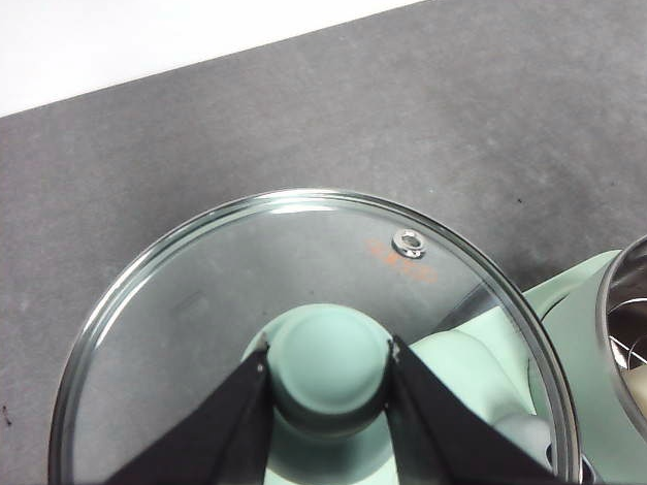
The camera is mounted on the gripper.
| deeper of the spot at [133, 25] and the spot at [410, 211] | spot at [133, 25] |
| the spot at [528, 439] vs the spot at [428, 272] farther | spot at [528, 439] |
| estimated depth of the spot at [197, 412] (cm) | 8.7 |
